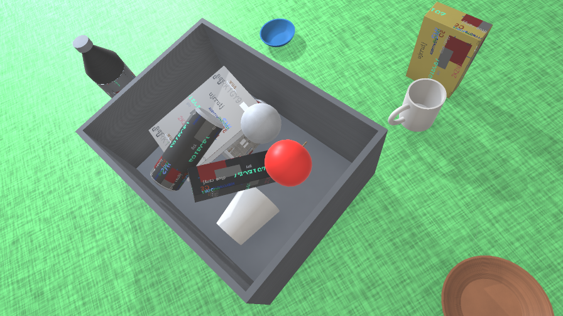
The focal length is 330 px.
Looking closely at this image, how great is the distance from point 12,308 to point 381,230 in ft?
2.27

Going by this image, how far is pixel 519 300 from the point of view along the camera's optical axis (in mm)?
508

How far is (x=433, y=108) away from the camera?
0.58m

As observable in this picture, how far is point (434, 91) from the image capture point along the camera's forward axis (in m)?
0.62

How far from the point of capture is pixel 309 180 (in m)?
0.64

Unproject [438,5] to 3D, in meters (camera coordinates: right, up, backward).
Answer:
(0.265, 0.258, -0.564)

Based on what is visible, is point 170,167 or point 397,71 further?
point 397,71

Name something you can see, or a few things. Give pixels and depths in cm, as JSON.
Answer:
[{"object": "can", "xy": [186, 149], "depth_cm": 50.7}, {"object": "box", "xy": [229, 176], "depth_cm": 52.2}, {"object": "mug", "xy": [423, 98], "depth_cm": 65.1}, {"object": "ball", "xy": [261, 123], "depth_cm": 51.8}]

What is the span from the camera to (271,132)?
0.53 meters

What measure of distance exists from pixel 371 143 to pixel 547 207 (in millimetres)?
349

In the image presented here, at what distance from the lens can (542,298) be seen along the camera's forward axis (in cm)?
49.2

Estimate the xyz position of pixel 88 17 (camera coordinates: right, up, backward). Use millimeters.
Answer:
(-535, 390, -928)

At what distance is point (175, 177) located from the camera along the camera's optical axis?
0.52 meters

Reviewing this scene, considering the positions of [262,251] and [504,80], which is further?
[504,80]

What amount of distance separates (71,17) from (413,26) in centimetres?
91.4

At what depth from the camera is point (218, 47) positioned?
0.65 m

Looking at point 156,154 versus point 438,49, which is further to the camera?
point 156,154

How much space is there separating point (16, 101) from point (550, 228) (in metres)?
1.17
